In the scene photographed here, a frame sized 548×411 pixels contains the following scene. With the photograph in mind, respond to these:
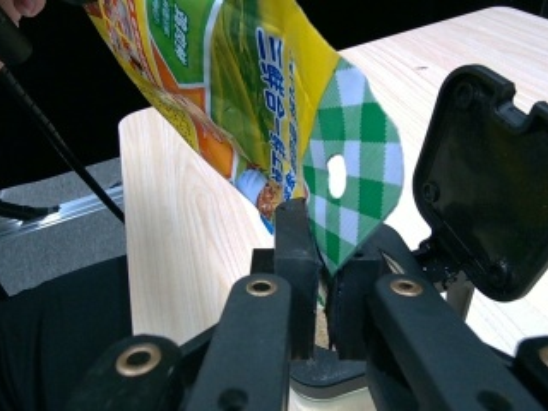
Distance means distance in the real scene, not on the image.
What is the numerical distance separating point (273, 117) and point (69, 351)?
1.083 ft

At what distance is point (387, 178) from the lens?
0.232 feet

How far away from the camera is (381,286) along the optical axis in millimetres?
74

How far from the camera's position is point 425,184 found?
17.4 centimetres

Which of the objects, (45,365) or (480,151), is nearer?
(480,151)

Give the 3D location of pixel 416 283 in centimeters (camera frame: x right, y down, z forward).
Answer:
(2.9, 1.6, 7.4)

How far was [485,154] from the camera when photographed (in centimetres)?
13.4

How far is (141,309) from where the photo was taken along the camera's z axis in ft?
0.906

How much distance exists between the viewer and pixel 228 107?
0.499ft

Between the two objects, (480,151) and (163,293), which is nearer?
(480,151)

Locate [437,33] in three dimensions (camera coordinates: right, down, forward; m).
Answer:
(0.234, -0.246, 0.525)

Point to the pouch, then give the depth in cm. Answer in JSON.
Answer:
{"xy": [346, 136], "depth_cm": 7.6}

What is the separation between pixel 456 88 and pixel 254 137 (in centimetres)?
8.2

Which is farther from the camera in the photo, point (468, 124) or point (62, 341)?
point (62, 341)

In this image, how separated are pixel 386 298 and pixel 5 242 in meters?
1.519

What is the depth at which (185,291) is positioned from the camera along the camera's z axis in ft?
0.922

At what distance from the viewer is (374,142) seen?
0.071 metres

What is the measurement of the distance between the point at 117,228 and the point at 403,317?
1287mm
